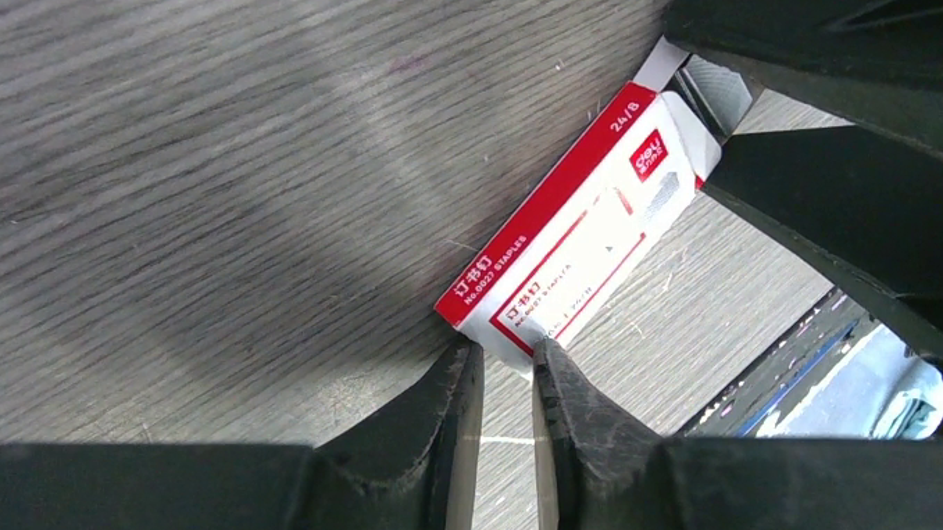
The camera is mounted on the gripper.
left or right from the gripper to the red-and-white box at x=611, y=197 = Right
the red-and-white box at x=611, y=197 forward distance from tips along the approach axis = 0.7 inches
